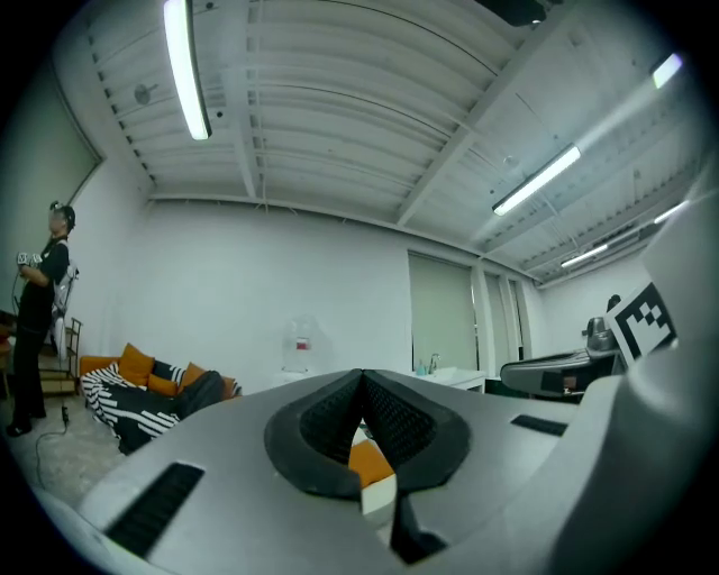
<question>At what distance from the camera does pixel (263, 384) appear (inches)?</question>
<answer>Around 52.7 in.</answer>
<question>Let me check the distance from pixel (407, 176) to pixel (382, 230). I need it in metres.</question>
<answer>Around 0.827 m.</answer>
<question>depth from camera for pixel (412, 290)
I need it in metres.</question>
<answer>Around 2.279 m.</answer>
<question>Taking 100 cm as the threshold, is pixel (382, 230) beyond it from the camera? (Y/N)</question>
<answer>Y.</answer>
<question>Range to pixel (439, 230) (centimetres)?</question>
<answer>Around 245.3 cm.</answer>
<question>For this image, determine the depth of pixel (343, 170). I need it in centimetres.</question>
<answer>Around 162.3 cm.</answer>
